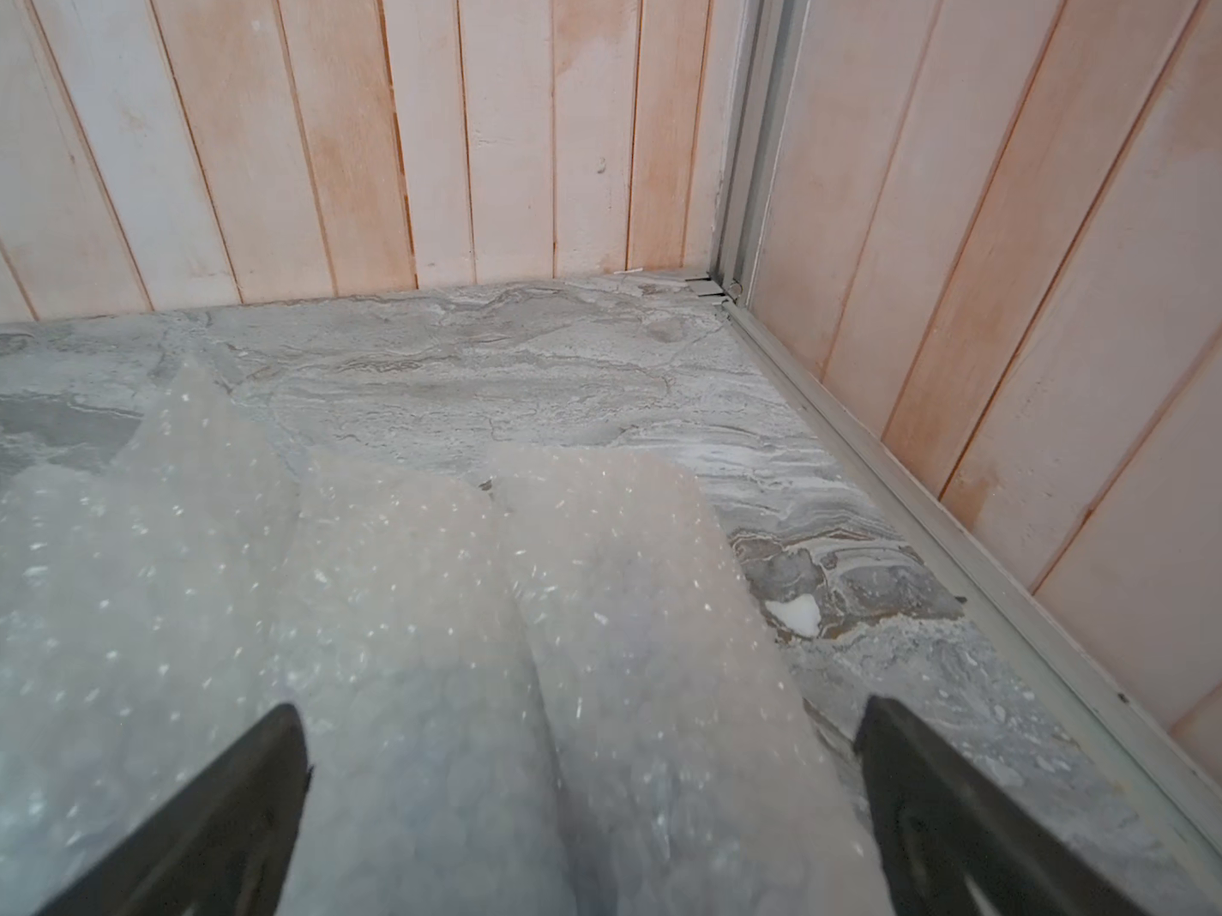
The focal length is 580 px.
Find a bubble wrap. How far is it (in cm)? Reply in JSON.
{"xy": [431, 838], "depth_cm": 12.2}
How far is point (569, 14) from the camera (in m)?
0.403
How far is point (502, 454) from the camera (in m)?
0.310
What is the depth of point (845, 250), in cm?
40.5
